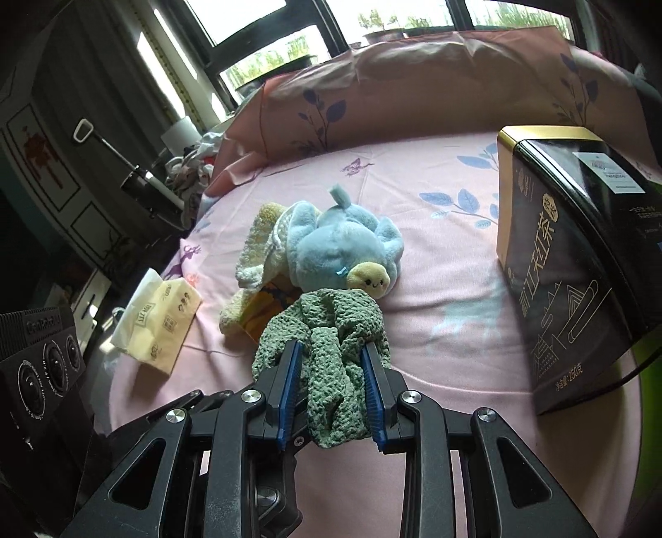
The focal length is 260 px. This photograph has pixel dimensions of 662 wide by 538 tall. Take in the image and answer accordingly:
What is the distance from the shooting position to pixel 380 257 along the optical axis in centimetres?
17.0

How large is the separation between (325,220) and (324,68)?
0.507 m

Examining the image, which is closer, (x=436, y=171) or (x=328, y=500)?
(x=328, y=500)

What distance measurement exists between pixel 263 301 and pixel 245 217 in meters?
0.256

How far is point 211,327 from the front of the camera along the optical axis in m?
0.281

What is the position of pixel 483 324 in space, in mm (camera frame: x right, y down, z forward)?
(119, 31, 170)

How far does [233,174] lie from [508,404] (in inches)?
25.19

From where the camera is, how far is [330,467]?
0.475ft

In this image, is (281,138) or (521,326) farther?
(281,138)

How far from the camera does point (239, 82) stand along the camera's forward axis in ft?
3.326

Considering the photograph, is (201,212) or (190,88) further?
(190,88)

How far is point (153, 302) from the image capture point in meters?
0.278

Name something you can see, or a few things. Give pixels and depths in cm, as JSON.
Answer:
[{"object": "cloth", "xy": [331, 344], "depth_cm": 11.3}, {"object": "pink bedsheet", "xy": [435, 215], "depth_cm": 26.2}]

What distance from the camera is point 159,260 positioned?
1.560 meters

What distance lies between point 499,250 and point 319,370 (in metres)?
0.186

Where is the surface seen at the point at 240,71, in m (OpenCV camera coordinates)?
(-0.477, -1.139, 0.959)

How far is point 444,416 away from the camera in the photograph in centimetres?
6.8

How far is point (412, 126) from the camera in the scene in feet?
1.358
